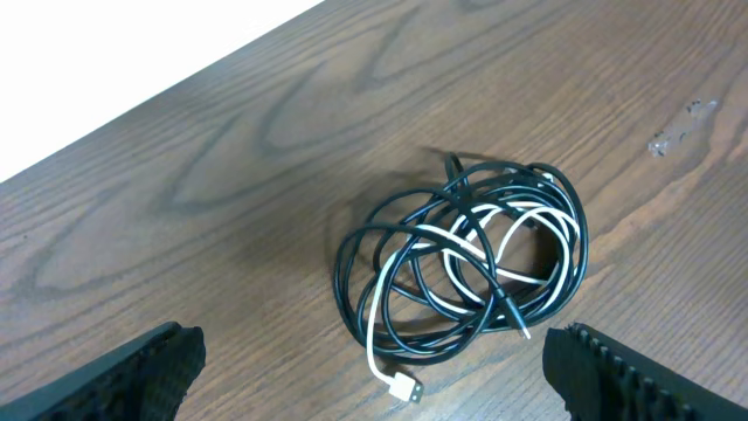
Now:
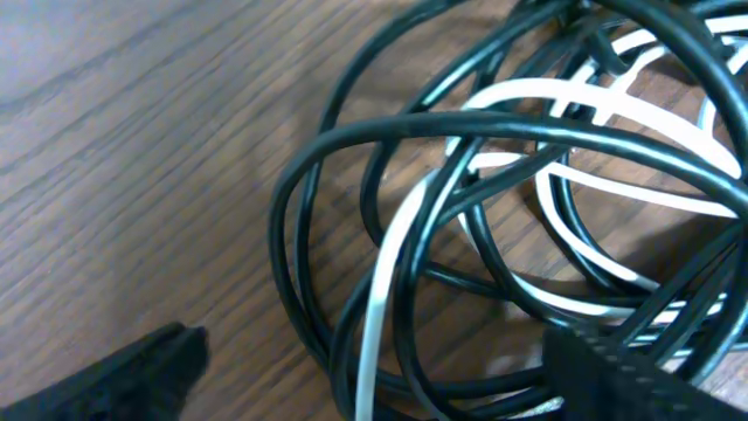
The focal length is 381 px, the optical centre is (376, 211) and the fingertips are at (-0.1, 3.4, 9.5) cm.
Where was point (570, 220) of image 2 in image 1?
[457, 274]
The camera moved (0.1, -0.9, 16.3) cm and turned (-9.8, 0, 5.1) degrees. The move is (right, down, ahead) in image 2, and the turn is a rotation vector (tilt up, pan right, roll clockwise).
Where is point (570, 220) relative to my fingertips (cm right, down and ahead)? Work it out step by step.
Same point in image 1: (457, 274)
Lens distortion: small
With the camera's turn undone = (457, 274) rotated by (9.8, 0, -5.1) degrees = (458, 201)
Parallax in x = 458 − 570 = -112 px
Pixels from centre = 458 − 376 = 82 px
Depth = (focal length × move right − pixels from centre × move ahead) / parallax = (381 × 0.1 − 82 × 16.3) / (-112) = (38.1 − 1336.6) / (-112) = -1298.5 / (-112) = 11.6 cm
Right of the camera = (x − centre x) × depth / focal length = (570 − 376) × 11.6 / 381 = 5.9 cm
Down from the camera = (y − centre y) × depth / focal length = (220 − 211) × 11.6 / 381 = 0.3 cm
From the fingertips = (right, down, depth) − fingertips = (5.9, 0.3, 11.6) − (-0.1, 3.4, 9.5) = (6.0, -3.1, 2.1) cm
Is that point where the fingertips would close? no
